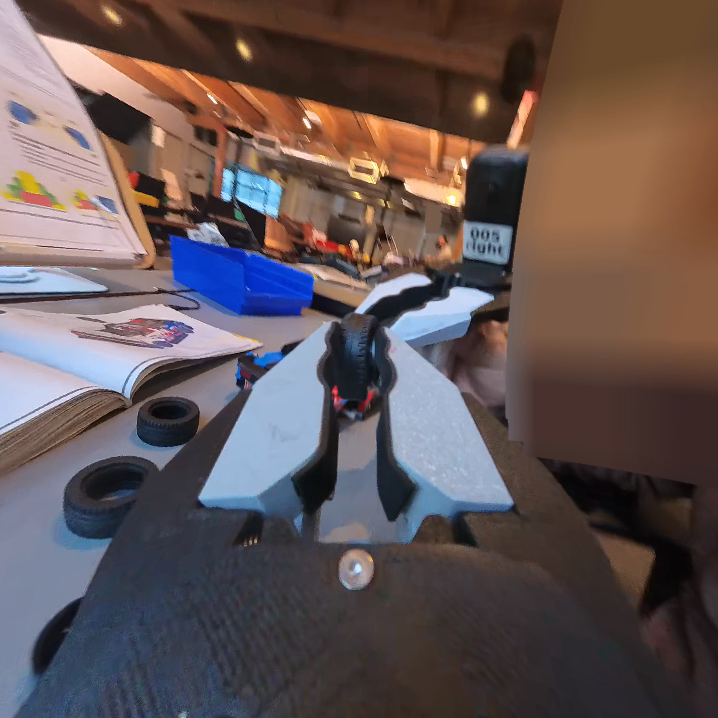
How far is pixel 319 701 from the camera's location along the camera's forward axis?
0.038m

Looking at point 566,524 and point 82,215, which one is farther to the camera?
point 82,215

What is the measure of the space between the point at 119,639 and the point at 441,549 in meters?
0.050

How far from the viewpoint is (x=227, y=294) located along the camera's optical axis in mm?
637

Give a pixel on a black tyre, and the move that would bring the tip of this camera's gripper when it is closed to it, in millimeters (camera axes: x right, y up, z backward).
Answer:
[355, 349], offset (-1, -11, 17)

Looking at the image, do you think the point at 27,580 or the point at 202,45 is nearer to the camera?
the point at 27,580

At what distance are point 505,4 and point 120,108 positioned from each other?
3674mm

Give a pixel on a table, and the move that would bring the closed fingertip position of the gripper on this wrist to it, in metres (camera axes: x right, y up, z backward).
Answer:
[34,539], offset (-0.167, -0.108, -0.003)

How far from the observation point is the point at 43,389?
0.693 ft

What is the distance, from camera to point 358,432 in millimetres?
339

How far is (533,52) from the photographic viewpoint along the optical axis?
286.7cm

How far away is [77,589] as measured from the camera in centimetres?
14.1

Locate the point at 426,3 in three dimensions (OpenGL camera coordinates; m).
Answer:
(0.708, 3.730, -3.161)

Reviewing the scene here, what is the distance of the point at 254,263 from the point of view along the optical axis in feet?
2.832

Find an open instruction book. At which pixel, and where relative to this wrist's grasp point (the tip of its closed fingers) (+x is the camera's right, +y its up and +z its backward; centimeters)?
[116, 349], offset (-22.9, -0.6, -13.3)

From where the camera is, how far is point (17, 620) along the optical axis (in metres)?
0.126

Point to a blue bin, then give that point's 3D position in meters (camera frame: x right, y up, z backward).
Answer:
(241,276), at (-0.234, 0.164, -0.598)

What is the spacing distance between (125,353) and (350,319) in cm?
25.7

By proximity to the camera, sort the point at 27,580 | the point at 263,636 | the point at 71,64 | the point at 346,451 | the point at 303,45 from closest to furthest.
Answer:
the point at 263,636 → the point at 27,580 → the point at 346,451 → the point at 303,45 → the point at 71,64

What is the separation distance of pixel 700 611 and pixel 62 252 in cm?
71.7

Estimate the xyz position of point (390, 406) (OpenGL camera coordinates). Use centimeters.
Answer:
(0.9, -1.4, -8.9)
